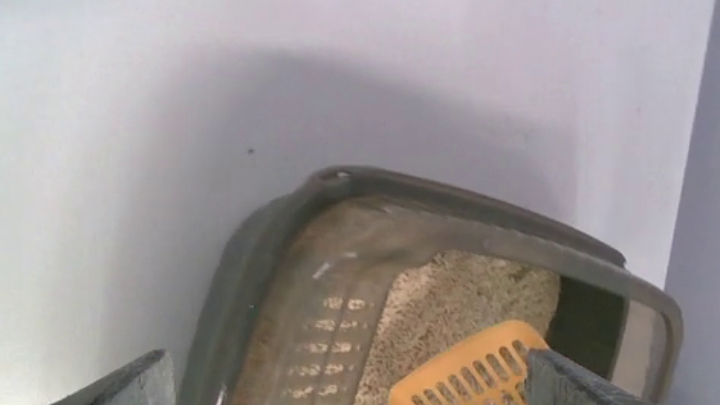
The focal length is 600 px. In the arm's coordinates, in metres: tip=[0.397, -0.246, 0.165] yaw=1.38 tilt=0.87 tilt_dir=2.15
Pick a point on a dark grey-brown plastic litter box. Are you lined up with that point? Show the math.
Dark grey-brown plastic litter box: pixel (308, 271)
Going straight down, the gripper lands at: (126, 254)
Offset right in the image ≈ 0.045 m
Offset up in the image ≈ -0.001 m
Image right, in the arm's axes = (cos(yaw), sin(yaw)) = (cos(1.38), sin(1.38)) = (0.190, 0.982)
Image up, in the arm's axes = (-sin(yaw), cos(yaw)) = (-0.982, 0.190)
Move = offset right × image right + offset up × image up = 0.045 × (0.190, 0.982) + (-0.001) × (-0.982, 0.190) = (0.010, 0.044) m
New position = tip + move = (0.397, -0.246) + (0.010, 0.044) = (0.407, -0.202) m
Distance to move = √(0.010² + 0.044²) = 0.045 m
Lined up (within 0.02 m)? 0.045 ≥ 0.02, so no
